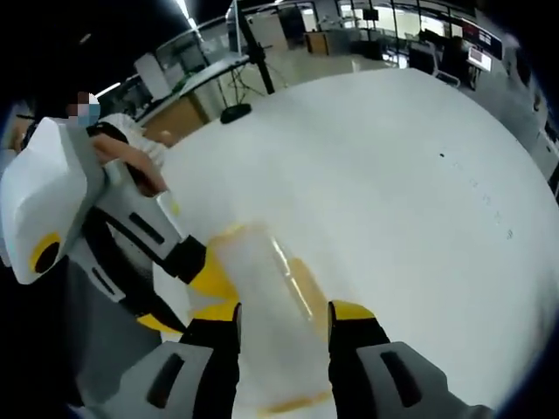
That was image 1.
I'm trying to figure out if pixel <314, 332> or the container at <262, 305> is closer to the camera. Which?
pixel <314, 332>

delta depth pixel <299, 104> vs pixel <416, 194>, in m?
0.211

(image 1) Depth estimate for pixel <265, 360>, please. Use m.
0.169

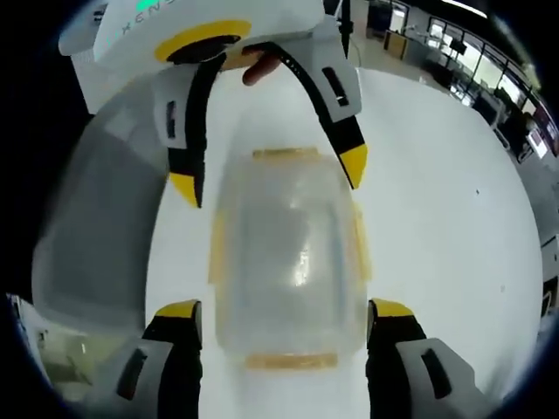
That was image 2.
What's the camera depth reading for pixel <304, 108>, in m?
0.311

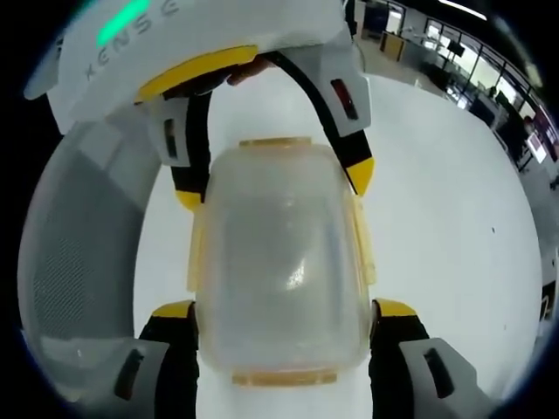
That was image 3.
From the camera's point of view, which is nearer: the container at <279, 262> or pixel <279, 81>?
container at <279, 262>

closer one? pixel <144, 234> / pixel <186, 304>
pixel <186, 304>

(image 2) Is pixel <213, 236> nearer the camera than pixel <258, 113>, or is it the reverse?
pixel <213, 236>

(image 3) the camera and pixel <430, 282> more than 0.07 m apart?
yes

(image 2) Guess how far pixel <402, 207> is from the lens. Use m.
0.217

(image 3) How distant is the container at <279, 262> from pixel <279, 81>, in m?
0.392

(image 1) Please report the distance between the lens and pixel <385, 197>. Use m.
0.239

